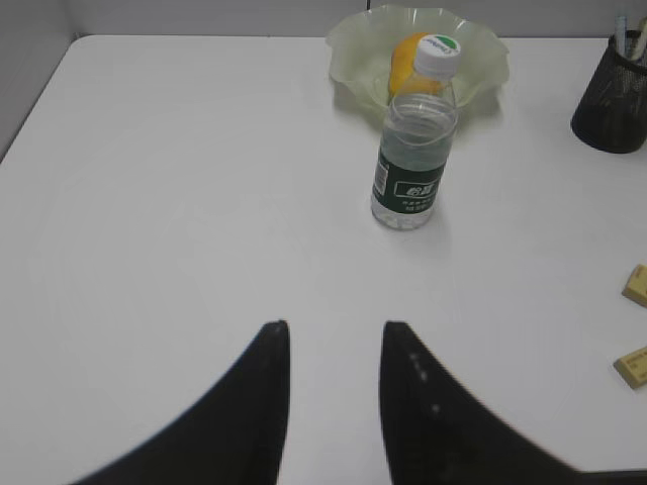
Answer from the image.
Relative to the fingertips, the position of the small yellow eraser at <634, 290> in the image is higher.
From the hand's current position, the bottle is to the right.
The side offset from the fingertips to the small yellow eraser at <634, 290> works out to 0.246 metres to the right.
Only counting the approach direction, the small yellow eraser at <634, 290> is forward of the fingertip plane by 0.261 metres.
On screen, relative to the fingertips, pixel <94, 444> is lower.
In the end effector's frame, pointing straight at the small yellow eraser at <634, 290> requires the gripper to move down.
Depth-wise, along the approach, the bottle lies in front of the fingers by 0.276 metres.
